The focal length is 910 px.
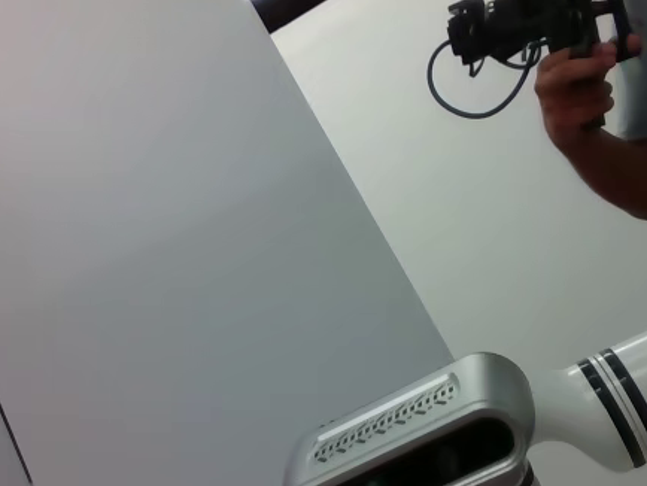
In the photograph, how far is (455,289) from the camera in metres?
2.413

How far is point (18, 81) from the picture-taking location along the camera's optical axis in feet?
3.125

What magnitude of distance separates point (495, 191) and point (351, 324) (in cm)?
167.5

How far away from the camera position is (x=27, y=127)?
941 mm

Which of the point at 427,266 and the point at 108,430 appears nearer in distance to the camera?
the point at 108,430

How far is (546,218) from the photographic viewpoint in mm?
2393

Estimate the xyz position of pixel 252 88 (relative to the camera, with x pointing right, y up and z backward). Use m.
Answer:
(-0.070, 0.152, -0.899)

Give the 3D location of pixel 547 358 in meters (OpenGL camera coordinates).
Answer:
(0.569, -0.294, -2.314)

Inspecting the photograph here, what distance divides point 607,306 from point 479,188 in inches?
17.79

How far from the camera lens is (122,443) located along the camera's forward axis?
859 millimetres

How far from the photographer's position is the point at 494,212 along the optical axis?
2431mm

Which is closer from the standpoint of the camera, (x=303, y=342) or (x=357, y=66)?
(x=303, y=342)

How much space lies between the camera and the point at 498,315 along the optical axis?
2368 millimetres

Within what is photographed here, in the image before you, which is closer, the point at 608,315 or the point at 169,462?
the point at 169,462

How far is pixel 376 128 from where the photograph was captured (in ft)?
8.437

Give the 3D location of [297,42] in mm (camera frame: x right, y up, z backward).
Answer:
(-77, 590, -2700)

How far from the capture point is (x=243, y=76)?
90.4cm

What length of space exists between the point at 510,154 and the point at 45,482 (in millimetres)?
1826

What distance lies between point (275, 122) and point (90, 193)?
0.201 metres

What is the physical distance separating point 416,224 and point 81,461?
170.7cm

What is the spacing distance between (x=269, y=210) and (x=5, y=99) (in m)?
0.313
